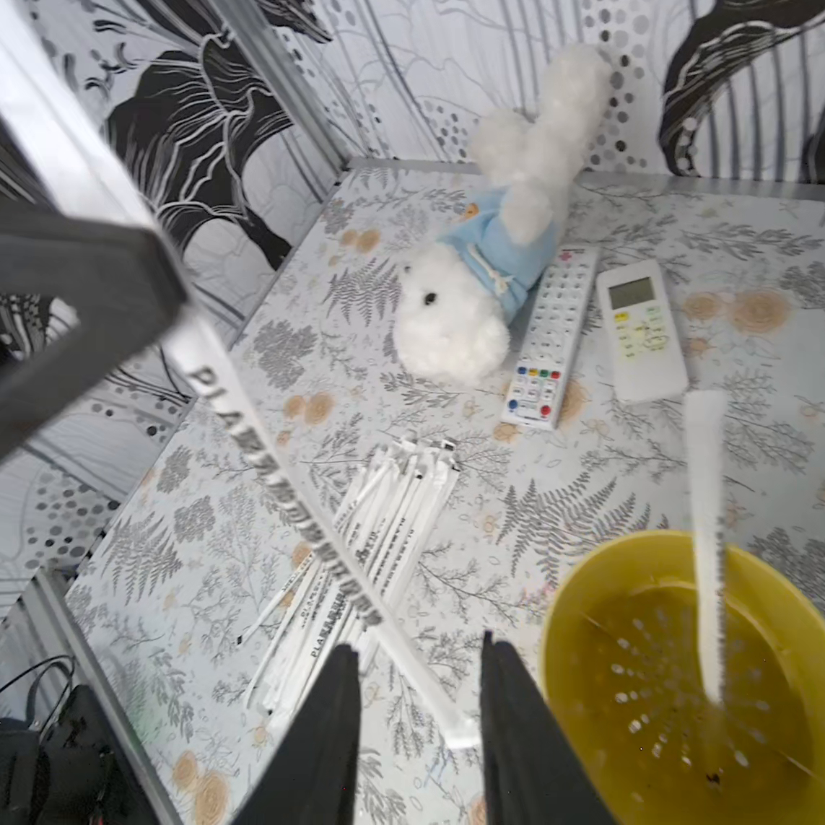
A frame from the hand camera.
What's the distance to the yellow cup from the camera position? 9.9 inches
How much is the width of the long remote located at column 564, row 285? 1.9 inches
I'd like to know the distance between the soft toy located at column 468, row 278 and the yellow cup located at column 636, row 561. 10.2 inches
